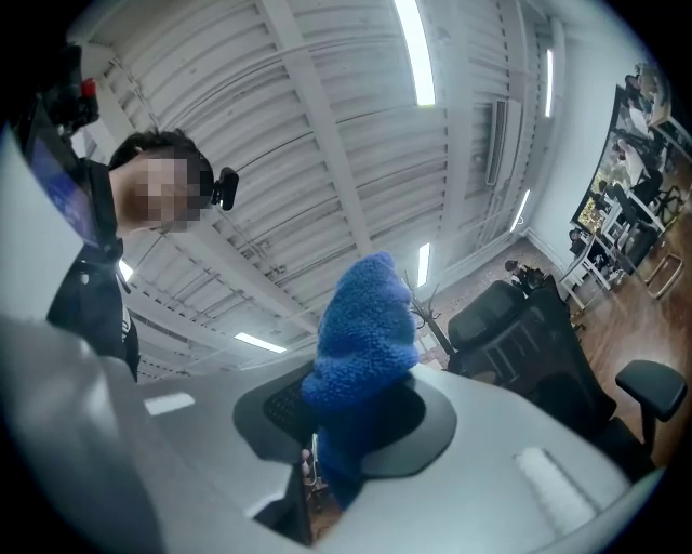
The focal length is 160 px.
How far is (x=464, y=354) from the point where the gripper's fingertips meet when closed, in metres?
0.751

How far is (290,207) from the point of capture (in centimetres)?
169.1

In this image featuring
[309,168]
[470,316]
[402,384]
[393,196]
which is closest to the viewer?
[402,384]

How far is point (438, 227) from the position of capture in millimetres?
2752

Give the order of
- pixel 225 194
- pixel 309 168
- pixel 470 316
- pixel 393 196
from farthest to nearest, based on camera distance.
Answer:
pixel 393 196 > pixel 309 168 > pixel 470 316 > pixel 225 194

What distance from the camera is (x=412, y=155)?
1646 millimetres

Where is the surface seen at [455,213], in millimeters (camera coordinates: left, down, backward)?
(-1803, -1038, -2368)

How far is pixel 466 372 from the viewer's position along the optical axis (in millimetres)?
540

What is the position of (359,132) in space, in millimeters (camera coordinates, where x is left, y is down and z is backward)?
(-113, -1429, -1330)

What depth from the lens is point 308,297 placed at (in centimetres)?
296.9

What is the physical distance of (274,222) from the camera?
1.744 meters

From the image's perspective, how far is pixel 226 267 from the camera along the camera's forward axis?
1586mm

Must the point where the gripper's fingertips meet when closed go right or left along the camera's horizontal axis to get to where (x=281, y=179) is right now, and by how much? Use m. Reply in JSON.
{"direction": "left", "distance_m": 0.661}

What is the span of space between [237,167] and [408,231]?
2.459m

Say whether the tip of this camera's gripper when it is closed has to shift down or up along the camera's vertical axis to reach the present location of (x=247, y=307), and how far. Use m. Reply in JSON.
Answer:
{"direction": "down", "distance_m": 0.512}

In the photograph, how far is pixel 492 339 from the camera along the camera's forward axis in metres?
0.501

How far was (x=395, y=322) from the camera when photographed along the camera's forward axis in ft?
0.252

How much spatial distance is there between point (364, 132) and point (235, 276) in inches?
83.73

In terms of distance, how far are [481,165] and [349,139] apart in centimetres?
223.3

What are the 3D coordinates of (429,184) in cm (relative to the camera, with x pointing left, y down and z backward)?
(-116.7, -130.4, -203.0)

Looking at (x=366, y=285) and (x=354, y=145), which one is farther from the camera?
(x=354, y=145)

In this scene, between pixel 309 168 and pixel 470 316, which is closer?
pixel 470 316

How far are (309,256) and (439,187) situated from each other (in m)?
2.205

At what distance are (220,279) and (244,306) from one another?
735mm

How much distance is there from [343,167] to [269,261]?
1508 millimetres

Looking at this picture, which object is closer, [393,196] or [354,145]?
[354,145]

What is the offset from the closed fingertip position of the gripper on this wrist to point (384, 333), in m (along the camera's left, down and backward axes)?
(-0.024, -0.026, 0.033)
